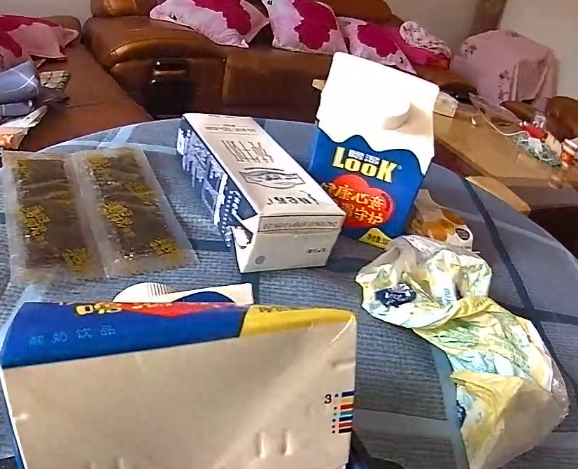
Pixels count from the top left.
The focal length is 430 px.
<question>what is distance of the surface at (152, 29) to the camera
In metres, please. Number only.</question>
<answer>1.653</answer>
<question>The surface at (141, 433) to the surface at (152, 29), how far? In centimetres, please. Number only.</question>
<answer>190.8</answer>
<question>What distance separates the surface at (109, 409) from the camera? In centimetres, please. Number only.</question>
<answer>7.3</answer>
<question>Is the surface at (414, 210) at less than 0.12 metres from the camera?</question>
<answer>Nope</answer>
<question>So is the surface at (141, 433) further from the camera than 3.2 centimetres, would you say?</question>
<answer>Yep</answer>
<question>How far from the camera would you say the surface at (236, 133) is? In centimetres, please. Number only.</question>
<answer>28.4</answer>
